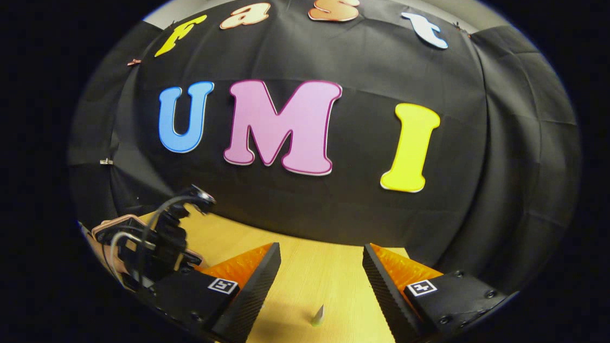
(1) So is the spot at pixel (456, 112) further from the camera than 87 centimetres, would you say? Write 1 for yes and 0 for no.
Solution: 0
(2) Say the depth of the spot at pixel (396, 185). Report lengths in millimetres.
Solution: 486 millimetres
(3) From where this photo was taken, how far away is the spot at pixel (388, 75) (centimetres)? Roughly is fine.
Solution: 41 centimetres
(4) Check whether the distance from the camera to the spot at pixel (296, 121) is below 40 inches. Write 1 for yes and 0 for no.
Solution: 1
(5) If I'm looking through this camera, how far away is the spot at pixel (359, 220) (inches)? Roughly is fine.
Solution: 21 inches
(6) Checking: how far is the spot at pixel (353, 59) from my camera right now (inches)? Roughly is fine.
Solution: 16 inches
